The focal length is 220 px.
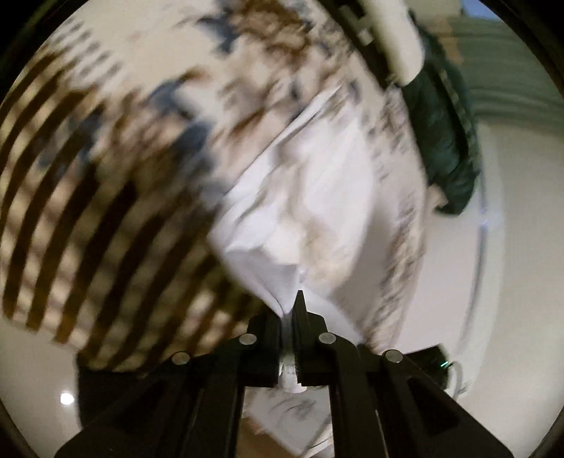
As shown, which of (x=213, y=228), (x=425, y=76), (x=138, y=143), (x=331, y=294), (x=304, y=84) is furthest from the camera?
(x=425, y=76)

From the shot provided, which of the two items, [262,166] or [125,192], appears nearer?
[125,192]

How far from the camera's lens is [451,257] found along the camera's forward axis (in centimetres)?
70.2

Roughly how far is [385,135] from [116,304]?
0.547 m

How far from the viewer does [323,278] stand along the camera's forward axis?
0.889ft

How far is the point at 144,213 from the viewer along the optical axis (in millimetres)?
131

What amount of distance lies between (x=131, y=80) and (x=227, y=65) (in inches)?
3.59

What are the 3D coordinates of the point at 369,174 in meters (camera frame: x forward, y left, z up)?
(0.364, -0.156, 0.112)

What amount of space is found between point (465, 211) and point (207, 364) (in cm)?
110.3

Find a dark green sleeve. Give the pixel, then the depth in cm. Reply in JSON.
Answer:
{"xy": [448, 141], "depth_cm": 51.7}

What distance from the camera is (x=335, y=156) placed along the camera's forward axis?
0.879 ft

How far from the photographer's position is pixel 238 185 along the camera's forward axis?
0.597 feet

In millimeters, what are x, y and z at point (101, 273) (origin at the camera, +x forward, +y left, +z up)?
(110, 128, -27)

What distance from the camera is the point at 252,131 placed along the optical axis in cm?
18.6

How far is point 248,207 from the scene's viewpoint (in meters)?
0.182

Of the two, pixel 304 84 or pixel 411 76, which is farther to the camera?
pixel 411 76

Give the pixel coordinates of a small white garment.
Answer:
(310, 197)

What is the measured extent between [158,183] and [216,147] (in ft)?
0.187

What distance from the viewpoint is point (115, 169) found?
0.110m
